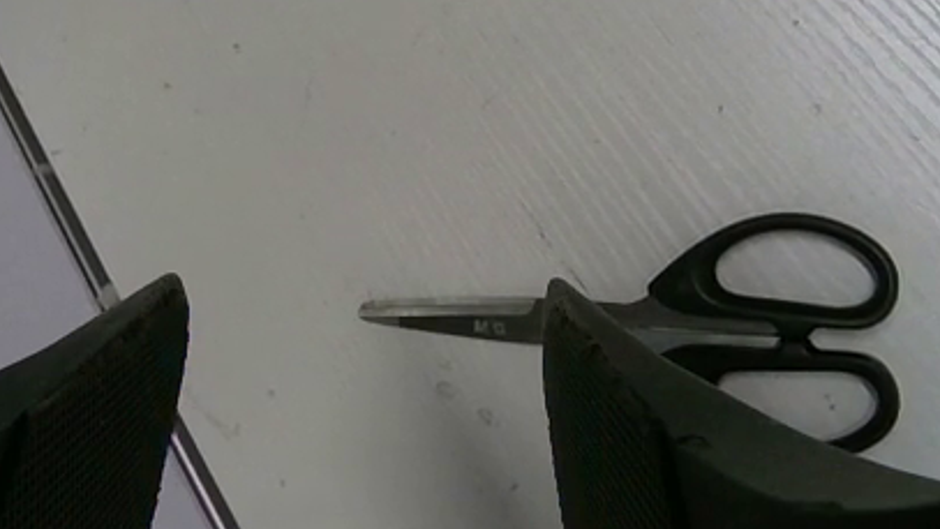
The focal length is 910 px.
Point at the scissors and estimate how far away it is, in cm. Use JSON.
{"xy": [714, 331], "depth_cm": 24.6}
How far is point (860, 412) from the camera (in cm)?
23.2
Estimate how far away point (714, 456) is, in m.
0.080
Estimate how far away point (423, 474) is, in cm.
29.1
